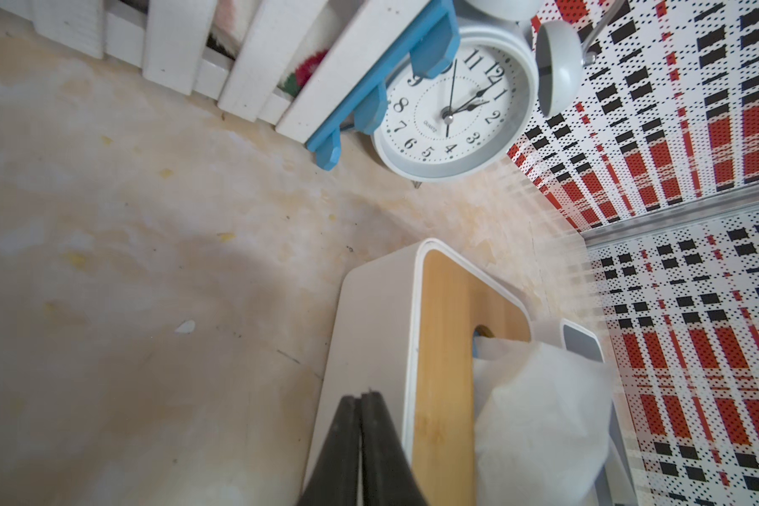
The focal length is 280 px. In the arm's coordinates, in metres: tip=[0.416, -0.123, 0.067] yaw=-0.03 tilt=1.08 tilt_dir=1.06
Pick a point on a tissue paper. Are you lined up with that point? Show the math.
Tissue paper: pixel (541, 416)
Where the gripper would land if it went straight down: (281, 405)
Gap right in the image ≈ 0.071 m
Gap up in the image ≈ -0.003 m
Image right, in the arm's axes = (cos(yaw), sin(yaw)) = (cos(-0.03), sin(-0.03)) = (1.000, -0.030)
Image up, in the arm's axes = (-sin(yaw), cos(yaw)) = (0.030, 1.000)
Move = gap right × image right + gap up × image up = 0.071 × (1.000, -0.030) + (-0.003) × (0.030, 1.000) = (0.071, -0.005) m
Goal = tip + move = (0.416, -0.123) + (0.071, -0.005) = (0.487, -0.128) m
Distance to move = √(0.071² + (-0.005)²) = 0.071 m
Lined up (within 0.02 m)? 0.071 ≥ 0.02, so no
